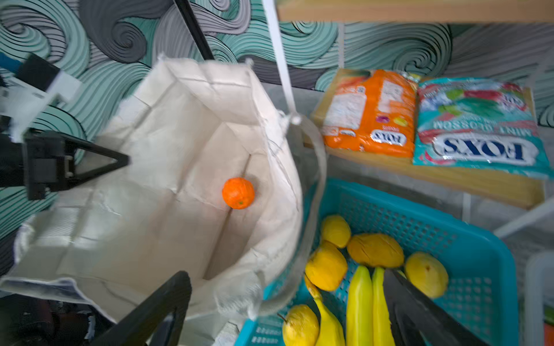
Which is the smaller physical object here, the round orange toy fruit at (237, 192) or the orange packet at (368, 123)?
round orange toy fruit
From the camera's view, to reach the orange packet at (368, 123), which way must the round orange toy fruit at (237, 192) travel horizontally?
right
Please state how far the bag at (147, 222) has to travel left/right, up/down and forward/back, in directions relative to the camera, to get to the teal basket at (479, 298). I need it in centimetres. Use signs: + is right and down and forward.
(46.9, 6.5, -8.8)
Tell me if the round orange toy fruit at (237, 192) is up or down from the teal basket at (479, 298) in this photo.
up
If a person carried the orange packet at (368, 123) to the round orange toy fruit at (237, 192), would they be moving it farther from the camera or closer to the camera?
farther
